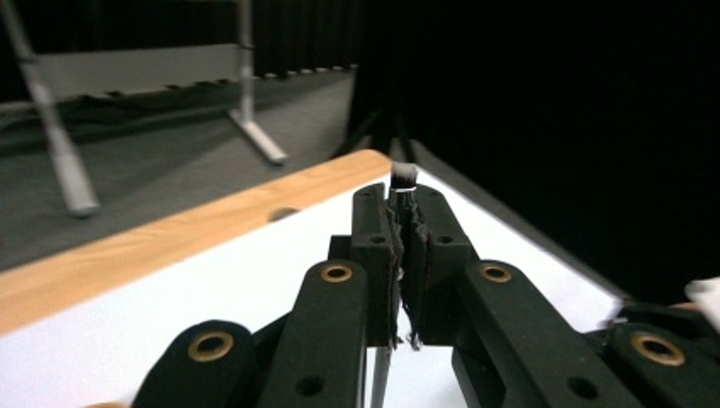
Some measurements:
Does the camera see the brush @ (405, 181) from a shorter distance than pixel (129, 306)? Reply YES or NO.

YES

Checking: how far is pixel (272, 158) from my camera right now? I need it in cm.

161.0 centimeters

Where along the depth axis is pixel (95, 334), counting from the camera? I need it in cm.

32.8 centimeters

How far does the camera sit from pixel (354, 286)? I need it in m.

0.069 meters

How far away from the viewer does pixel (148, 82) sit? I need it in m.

1.458 meters

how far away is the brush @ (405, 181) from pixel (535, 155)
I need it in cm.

120.9 centimeters

